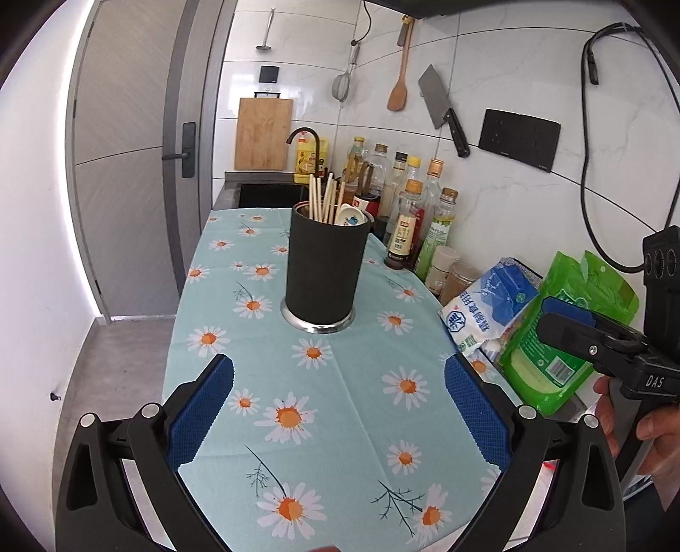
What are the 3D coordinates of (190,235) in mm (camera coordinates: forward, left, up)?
(1218, 807, 256)

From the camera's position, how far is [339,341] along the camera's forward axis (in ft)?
1.209

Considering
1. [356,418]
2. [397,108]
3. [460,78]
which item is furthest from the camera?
[397,108]

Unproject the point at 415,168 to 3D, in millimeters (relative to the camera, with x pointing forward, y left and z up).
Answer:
(557, -173, 270)

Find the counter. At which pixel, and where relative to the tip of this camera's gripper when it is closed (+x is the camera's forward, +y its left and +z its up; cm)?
(340, 404), offset (15.0, 0.1, -10.3)

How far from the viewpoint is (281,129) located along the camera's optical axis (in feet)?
3.436

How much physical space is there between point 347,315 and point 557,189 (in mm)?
397

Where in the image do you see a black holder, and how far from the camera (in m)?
(325,270), 0.325 m

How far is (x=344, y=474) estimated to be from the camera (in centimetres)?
20.7

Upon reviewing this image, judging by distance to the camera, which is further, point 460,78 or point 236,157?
point 236,157

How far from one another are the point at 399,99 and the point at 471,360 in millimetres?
714

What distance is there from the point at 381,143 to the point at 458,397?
855 millimetres

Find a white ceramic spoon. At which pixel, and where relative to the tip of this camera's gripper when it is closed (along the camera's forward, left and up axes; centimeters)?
(351, 217), offset (23.7, -1.4, 13.0)

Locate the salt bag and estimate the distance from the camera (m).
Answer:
[489, 306], 0.378 m

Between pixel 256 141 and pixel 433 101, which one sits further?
pixel 256 141

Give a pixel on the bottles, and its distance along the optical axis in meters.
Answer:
(415, 224), 0.535 meters

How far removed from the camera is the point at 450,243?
0.538 m

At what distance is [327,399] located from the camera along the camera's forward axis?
11.14 inches

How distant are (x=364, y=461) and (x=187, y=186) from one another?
1.334 meters

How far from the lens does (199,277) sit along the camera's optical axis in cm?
43.8

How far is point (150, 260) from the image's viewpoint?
1196 millimetres

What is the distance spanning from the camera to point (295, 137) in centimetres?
109.8
